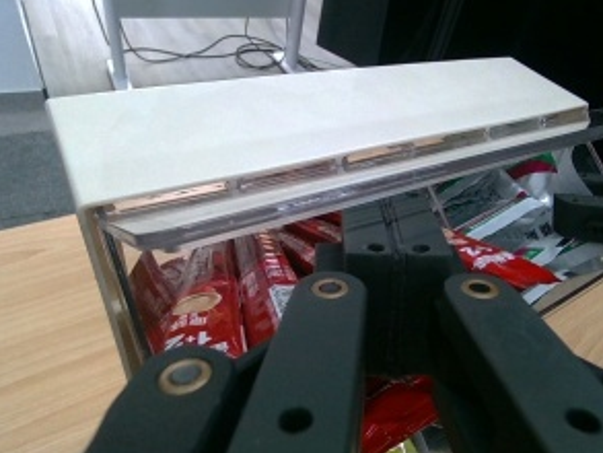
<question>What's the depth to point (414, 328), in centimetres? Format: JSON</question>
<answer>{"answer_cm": 9.0}</answer>
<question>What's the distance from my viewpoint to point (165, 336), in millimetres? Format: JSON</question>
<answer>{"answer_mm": 137}</answer>
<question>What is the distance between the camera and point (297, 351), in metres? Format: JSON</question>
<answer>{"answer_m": 0.063}</answer>
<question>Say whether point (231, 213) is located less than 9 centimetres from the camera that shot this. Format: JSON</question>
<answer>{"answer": false}</answer>
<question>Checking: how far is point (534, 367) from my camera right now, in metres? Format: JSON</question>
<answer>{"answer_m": 0.056}</answer>
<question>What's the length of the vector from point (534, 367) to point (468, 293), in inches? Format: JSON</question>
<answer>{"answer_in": 0.8}</answer>
